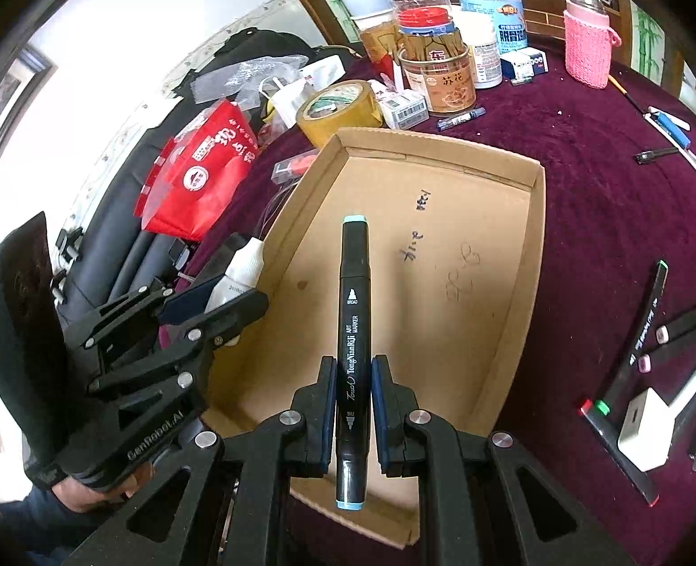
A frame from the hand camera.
**Depth of the point at (x=277, y=372) from the viewer, in centimetres?**
22.3

**From this vantage point, how far off is the point at (x=289, y=65), in centimetres?**
79.6

**Tell me how far into the scene the point at (x=527, y=252) sits, measured from the camera. [centimetres]**
17.3

**Let me know the depth of the point at (x=295, y=64). [centimetres]**
83.0

**Which object has the greater depth, the point at (x=342, y=341) or the point at (x=469, y=283)?**
point at (x=469, y=283)

**In this picture, how far from the camera is the point at (x=465, y=264), in centimetres?**
19.8

